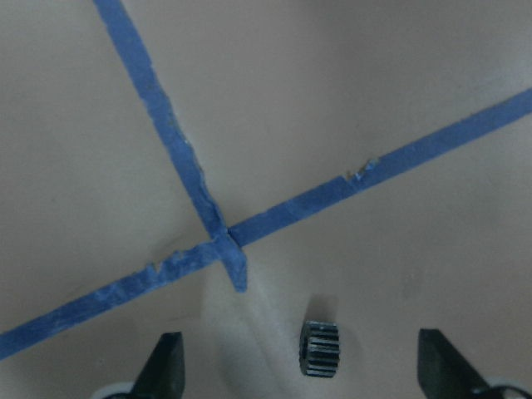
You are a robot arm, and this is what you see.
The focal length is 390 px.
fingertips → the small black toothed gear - 0.9 cm.
